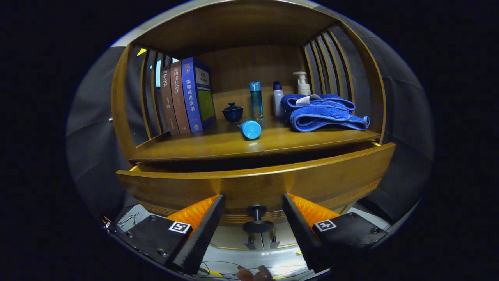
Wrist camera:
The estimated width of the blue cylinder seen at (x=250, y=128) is 32 mm.
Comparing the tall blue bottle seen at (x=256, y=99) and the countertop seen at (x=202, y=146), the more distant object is the tall blue bottle.
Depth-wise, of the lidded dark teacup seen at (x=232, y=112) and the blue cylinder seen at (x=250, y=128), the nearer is the blue cylinder.
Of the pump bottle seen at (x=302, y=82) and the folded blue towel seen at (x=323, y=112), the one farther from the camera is the pump bottle.
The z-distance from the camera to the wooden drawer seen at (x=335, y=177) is 125 mm.
